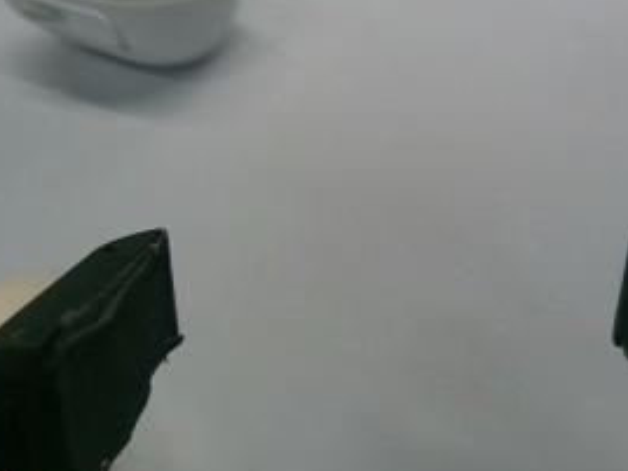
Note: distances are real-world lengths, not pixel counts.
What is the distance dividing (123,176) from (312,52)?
0.415 feet

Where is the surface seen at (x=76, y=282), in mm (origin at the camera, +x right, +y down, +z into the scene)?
(-35, 7, 77)

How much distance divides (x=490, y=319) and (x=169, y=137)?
17.7 cm

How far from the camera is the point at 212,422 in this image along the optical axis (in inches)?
6.71

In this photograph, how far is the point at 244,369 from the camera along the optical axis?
0.591 ft

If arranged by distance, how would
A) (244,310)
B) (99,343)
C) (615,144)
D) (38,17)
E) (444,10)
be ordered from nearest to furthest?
(99,343) → (244,310) → (615,144) → (38,17) → (444,10)

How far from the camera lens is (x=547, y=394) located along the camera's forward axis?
0.162 meters

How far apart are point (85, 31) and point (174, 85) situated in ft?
0.162

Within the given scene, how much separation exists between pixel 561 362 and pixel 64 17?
0.887 ft

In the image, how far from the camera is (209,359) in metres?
0.184

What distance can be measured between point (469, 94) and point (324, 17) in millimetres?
113

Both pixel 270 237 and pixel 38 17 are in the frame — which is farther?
pixel 38 17

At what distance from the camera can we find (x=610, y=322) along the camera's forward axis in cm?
17.4

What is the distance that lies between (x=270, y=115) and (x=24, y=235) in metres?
0.124

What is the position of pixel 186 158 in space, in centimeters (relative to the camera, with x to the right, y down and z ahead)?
(-6.1, -3.7, 25.0)

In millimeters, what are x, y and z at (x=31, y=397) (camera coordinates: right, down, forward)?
(-34, 19, 63)

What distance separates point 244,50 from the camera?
300 millimetres

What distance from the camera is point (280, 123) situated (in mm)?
257

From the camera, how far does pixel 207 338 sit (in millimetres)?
189

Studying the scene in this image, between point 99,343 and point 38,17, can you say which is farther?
point 38,17

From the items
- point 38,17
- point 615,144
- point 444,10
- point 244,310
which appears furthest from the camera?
point 444,10

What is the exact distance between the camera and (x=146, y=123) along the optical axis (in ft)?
0.885
